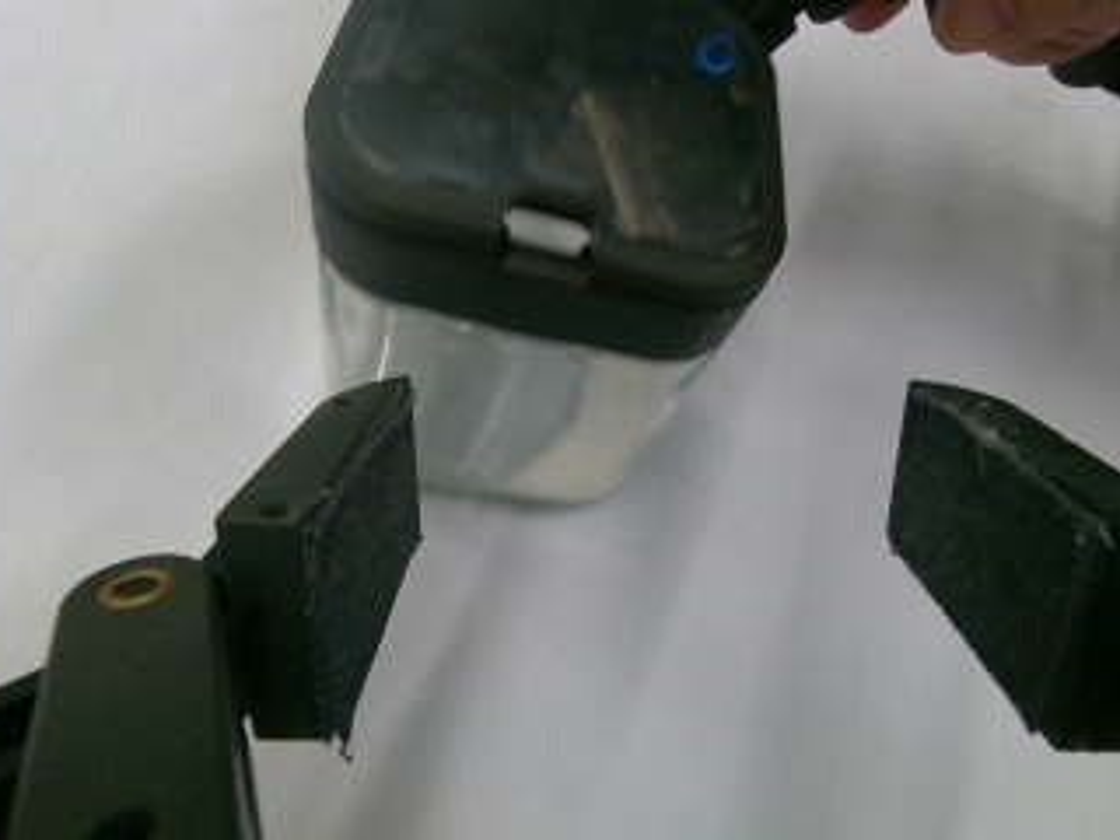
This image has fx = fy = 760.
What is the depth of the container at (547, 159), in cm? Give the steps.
Real size ≈ 7.1 cm
Edge pixels: (320, 250), (778, 250)
Apparent size = 778 - 320 = 458 px
Distance from the camera = focal length × real size / apparent size = 760 × 7.1 / 458 = 11.8 cm
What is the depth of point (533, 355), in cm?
13.1
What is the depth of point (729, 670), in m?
0.174
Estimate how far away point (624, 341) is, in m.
0.124
